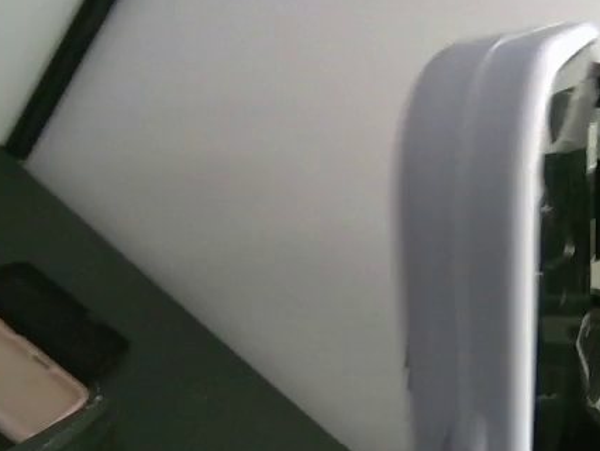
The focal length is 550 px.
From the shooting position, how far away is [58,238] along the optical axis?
69.2cm

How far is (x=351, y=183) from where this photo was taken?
0.716 meters

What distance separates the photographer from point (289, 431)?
2.118 ft

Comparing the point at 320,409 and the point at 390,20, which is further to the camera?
the point at 320,409

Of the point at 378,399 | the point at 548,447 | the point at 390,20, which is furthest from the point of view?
the point at 378,399

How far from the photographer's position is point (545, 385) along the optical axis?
79 millimetres

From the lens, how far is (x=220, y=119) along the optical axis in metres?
0.762

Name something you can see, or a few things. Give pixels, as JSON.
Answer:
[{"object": "lilac phone case", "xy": [476, 326]}]

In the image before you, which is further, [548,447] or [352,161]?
[352,161]

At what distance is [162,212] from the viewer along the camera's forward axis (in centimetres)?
80.2

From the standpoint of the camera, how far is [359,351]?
735 mm

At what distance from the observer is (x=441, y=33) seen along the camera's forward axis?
663mm

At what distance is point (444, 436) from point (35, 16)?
81.9 centimetres

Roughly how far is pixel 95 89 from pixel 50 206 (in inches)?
7.42

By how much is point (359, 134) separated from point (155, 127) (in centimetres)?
29.1

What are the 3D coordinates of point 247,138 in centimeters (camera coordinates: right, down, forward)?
(-6.9, -11.5, 75.4)

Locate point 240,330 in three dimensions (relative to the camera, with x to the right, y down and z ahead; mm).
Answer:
(-83, 148, 783)

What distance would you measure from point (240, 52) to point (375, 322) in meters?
0.397
